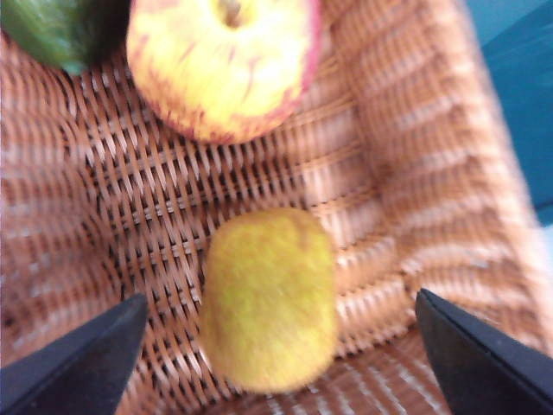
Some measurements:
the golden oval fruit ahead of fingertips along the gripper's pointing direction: 12 millimetres.
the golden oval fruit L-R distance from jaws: 6 millimetres left.
